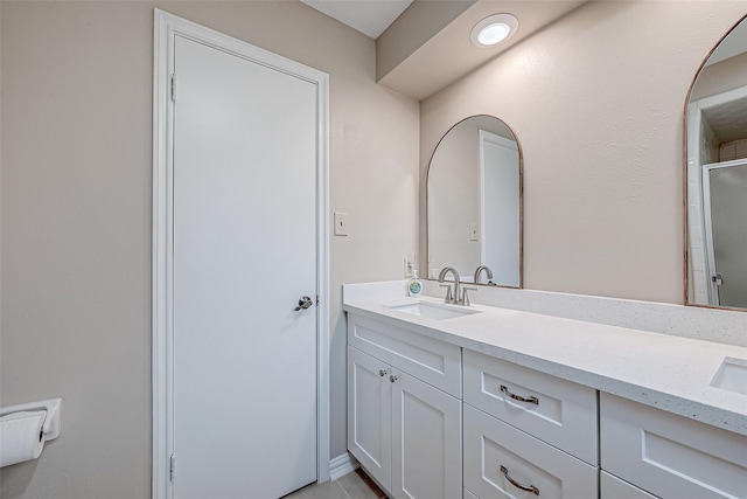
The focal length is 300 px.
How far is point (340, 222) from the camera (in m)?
1.691
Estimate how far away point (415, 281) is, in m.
1.906
